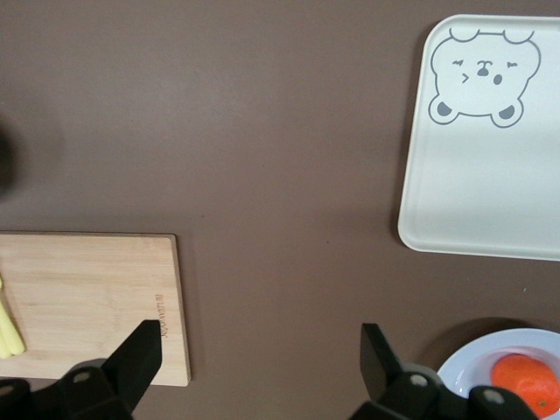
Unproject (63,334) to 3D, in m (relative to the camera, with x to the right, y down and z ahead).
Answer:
(-0.327, 0.180, 0.501)

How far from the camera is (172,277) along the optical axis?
0.460m

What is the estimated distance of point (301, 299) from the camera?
468mm

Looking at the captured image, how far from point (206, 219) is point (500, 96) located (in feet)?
1.237

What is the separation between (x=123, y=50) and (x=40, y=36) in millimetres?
102

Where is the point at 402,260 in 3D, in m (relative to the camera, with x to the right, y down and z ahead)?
(0.155, 0.061, 0.441)

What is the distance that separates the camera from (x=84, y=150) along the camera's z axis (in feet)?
1.424

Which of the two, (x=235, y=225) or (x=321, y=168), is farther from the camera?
(x=235, y=225)

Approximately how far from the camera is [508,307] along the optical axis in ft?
1.472

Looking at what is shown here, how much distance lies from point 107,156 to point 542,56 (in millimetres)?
520

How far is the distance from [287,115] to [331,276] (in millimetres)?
215

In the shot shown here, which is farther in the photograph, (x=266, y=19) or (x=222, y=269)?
(x=222, y=269)

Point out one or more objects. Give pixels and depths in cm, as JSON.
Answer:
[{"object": "plate", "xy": [464, 368], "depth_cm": 46.1}, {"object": "orange", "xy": [525, 382], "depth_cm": 42.6}]

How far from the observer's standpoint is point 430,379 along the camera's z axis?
10.7cm

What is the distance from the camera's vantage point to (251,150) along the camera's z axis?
0.418 m

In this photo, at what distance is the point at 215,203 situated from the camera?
440 millimetres

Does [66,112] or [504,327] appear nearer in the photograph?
[66,112]

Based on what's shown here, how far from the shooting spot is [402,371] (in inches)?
4.56
